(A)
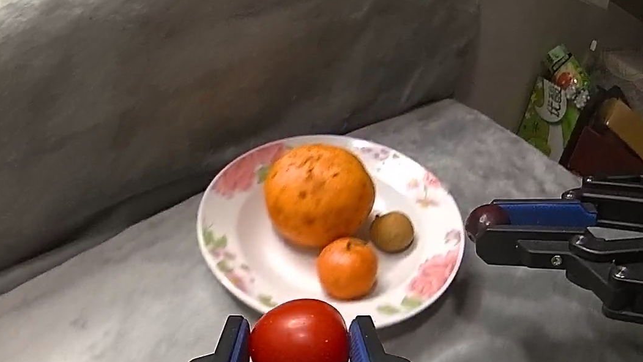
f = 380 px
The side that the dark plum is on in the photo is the right.
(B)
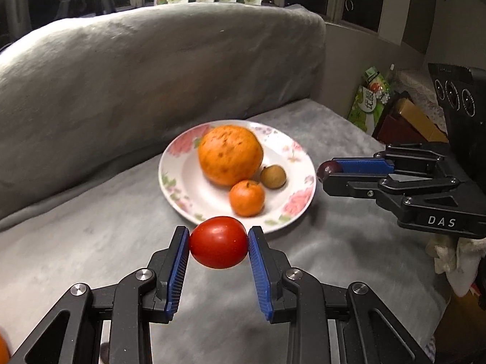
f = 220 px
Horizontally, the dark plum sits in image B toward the right.
